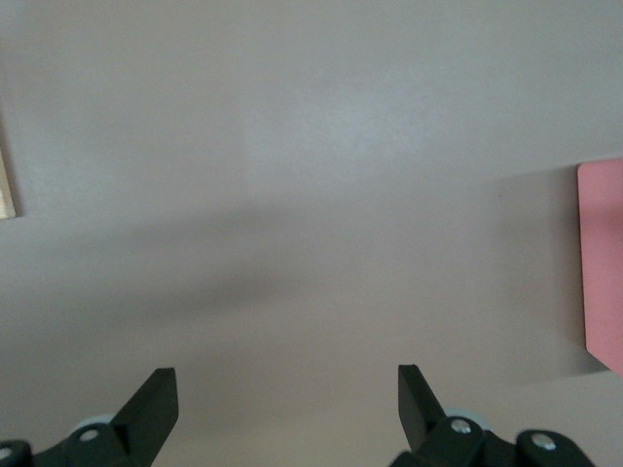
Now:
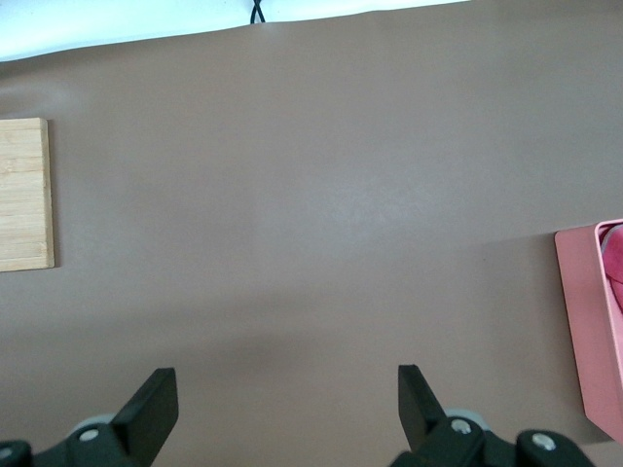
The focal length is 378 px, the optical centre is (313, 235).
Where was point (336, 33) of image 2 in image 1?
out of view
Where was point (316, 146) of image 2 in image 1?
[313, 65]
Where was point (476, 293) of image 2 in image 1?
[488, 232]
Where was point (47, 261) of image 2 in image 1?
[5, 211]
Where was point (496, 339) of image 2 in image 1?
[506, 279]
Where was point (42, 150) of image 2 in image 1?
out of view
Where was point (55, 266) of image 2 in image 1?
[17, 215]
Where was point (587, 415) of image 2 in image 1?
[588, 348]
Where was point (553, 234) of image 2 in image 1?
[576, 167]
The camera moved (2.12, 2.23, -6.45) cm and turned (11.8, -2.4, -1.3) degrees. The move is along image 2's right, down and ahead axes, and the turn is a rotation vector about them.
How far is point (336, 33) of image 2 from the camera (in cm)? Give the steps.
Match in image 1: out of view, so can't triangulate
Estimated depth: about 60.9 cm
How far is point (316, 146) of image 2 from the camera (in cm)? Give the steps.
Match in image 1: (313, 65)
Lens distortion: small
With the camera's turn undone = (313, 65) rotated by (-11.8, 2.4, 1.3) degrees = (331, 152)
Shift in x = 331 - 316 = 15 px
Pixels from centre = 331 - 313 = 18 px
Depth = (focal length * move right - pixels from centre * move ahead) / shift = (378 * 2.12 - 18 * (-6.45)) / 15 = (801.36 - (-116.1)) / 15 = 917.46 / 15 = 61.2 cm
